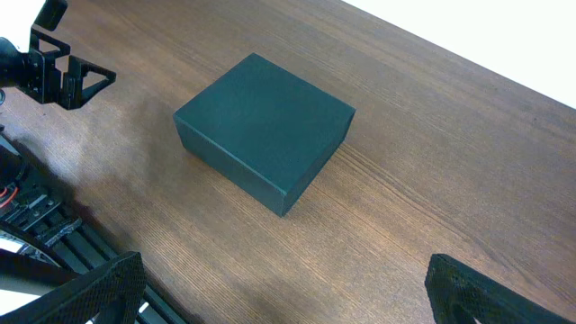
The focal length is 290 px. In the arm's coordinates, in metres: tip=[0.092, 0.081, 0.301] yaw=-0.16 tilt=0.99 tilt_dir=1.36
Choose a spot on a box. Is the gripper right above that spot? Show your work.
Box: at (263, 125)
Where the gripper would land: (267, 322)
Error right in the image: about -0.017 m
Error up in the image: about 0.241 m
Image right, in the arm's axes = (cos(yaw), sin(yaw)) = (cos(-0.16), sin(-0.16)) = (0.987, -0.159)
Image up, in the arm's axes = (-sin(yaw), cos(yaw)) = (0.159, 0.987)
Move = error right * image right + error up * image up = -0.017 * (0.987, -0.159) + 0.241 * (0.159, 0.987) = (0.022, 0.241) m
New position = tip + move = (0.092, 0.081) + (0.022, 0.241) = (0.114, 0.322) m
Length of the move = sqrt(0.022^2 + 0.241^2) = 0.242 m
Lined up (within 0.02 m)? 0.242 >= 0.02, so no
